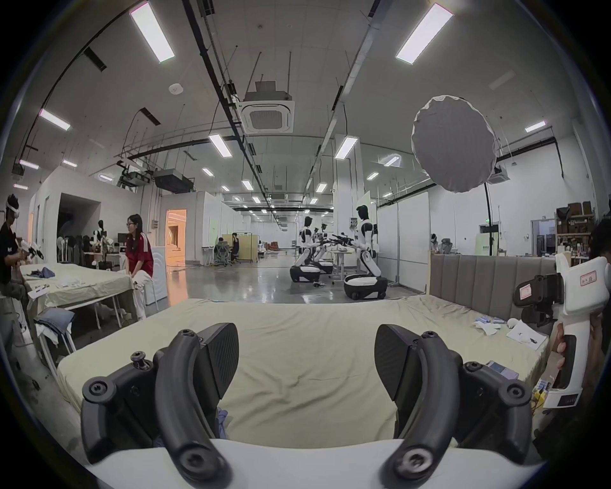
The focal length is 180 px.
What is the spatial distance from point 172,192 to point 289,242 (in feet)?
19.17

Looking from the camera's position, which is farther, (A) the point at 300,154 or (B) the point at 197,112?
(A) the point at 300,154

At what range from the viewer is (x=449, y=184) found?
1.21m

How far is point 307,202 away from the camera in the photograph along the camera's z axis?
9007 mm

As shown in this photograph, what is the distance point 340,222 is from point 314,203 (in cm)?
286.1

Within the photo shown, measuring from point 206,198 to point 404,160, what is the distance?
925.2 centimetres

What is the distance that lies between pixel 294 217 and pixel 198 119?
6020 mm

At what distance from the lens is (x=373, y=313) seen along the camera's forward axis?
1.01 metres

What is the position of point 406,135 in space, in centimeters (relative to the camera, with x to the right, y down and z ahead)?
(393.4, -430.5, 552.0)

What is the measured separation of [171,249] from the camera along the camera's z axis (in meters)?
6.52

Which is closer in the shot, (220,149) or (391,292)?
(391,292)

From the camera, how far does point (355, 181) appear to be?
6.50m

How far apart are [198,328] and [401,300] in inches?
53.01

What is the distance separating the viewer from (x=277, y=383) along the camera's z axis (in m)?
0.43

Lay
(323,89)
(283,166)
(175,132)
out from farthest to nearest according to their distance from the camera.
(283,166) → (175,132) → (323,89)

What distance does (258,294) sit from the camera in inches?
128.64

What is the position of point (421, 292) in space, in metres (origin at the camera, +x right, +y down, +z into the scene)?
(2.063, 0.842, 2.742)

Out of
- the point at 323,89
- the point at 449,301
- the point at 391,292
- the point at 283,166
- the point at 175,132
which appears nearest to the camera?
the point at 449,301

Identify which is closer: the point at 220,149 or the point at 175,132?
the point at 220,149

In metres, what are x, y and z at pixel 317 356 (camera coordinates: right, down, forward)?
(0.043, 0.407, 0.583)

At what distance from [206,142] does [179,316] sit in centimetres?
485.0

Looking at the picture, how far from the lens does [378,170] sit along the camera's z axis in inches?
323.43

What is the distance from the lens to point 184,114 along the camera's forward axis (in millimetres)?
3953
